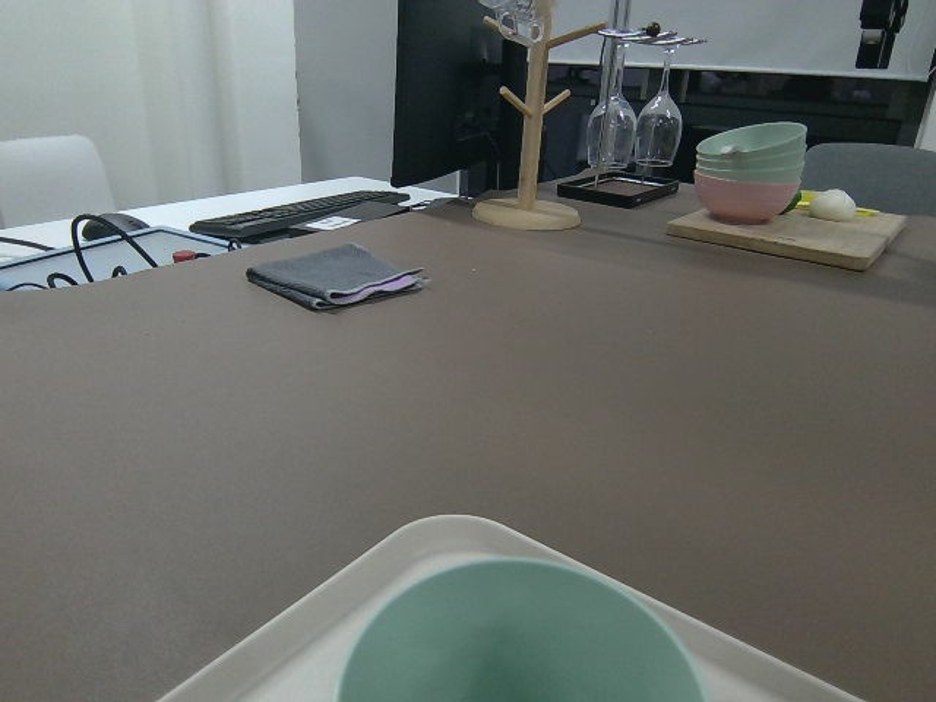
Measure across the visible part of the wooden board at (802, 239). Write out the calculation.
Actual size ≈ 25.2 cm
Edge pixels: (677, 235), (889, 242)
Size in the image = √((889 − 677)² + (242 − 235)²) = 212 px
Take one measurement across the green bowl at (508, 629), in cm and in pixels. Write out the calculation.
Actual size ≈ 9.3 cm
Edge pixels: (366, 630), (667, 630)
Size in the image = 667 − 366 = 301 px
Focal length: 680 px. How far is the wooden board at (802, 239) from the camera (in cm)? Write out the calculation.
Depth = focal length × actual size / size in the image = 680 × 25.2 / 212 = 80.8 cm
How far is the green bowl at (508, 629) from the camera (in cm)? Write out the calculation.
Depth = focal length × actual size / size in the image = 680 × 9.3 / 301 = 21.0 cm
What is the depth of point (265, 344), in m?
0.506
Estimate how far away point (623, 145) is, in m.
1.151
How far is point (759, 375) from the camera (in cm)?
49.5
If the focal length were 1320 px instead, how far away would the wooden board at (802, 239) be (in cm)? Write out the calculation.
Depth = focal length × actual size / size in the image = 1320 × 25.2 / 212 = 156.9 cm
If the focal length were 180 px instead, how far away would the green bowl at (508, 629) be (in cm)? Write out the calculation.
Depth = focal length × actual size / size in the image = 180 × 9.3 / 301 = 5.6 cm
